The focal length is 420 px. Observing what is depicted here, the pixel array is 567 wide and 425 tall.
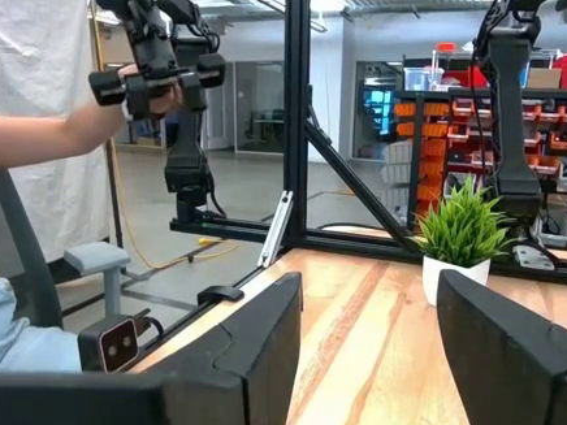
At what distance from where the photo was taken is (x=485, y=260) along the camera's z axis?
20.44 inches

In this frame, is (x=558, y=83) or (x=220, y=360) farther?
(x=558, y=83)

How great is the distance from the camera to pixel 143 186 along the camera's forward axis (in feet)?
13.702

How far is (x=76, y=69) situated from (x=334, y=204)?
2180 millimetres

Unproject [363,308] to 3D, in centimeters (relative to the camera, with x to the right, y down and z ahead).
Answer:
(10.8, 12.9, 55.9)

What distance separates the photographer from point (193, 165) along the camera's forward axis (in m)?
0.868

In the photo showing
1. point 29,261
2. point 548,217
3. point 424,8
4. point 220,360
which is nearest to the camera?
point 220,360

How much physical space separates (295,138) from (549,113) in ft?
5.699

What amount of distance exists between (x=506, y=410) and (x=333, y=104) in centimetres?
496.5

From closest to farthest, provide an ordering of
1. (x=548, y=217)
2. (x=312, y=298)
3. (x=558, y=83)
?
(x=312, y=298) < (x=558, y=83) < (x=548, y=217)

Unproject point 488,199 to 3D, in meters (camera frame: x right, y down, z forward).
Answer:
(0.327, -0.021, 0.644)

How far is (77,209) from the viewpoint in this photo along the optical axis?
108.03 inches

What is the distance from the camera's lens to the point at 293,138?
0.755m

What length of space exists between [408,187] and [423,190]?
0.107m

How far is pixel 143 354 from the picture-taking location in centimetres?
45.5

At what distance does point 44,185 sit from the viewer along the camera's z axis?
2526 mm

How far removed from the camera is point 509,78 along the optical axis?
2.132 feet

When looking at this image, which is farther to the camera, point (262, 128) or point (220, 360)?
point (262, 128)

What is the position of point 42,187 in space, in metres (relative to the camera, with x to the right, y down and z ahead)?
(-1.347, -0.139, 2.509)

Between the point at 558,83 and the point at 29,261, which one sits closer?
the point at 29,261

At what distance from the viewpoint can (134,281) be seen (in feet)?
9.728

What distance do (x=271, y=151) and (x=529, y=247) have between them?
4.265 m

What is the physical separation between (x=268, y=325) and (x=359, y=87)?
4960mm
